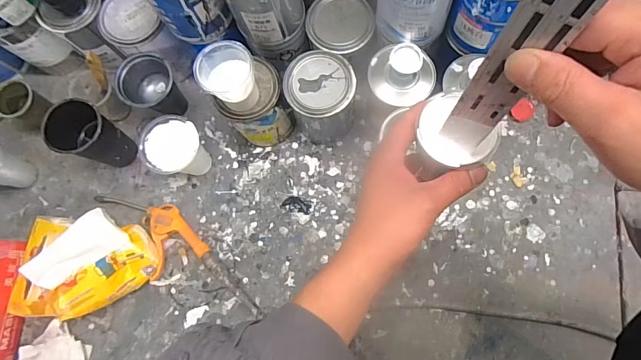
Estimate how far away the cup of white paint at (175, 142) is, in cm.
65.1
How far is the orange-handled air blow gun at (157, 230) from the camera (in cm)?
66.6
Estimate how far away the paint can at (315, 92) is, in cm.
64.6
